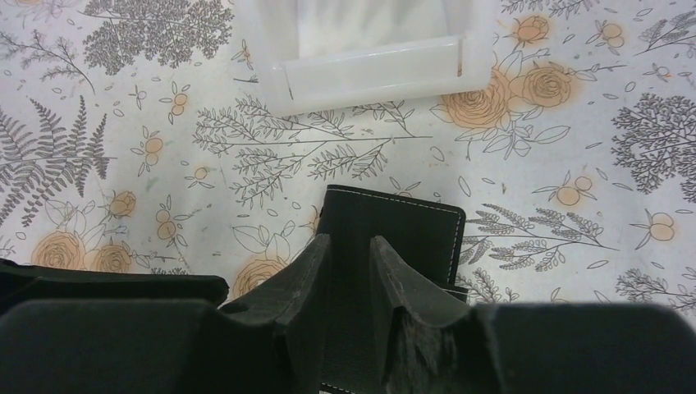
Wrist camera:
Operator: Camera-to-point at (x=577, y=27) range?
Robot: 0.213 m
Operator: How much distance separates the camera from the point at (x=334, y=162)?
Robot: 0.217 m
Operator: distance from camera to the point at (x=670, y=198)?
Robot: 0.185 m
Operator: depth from camera for the point at (x=456, y=336)
Robot: 0.042 m
Operator: How far into the scene is the point at (x=218, y=148), counting from the camera?
Robot: 0.231 m
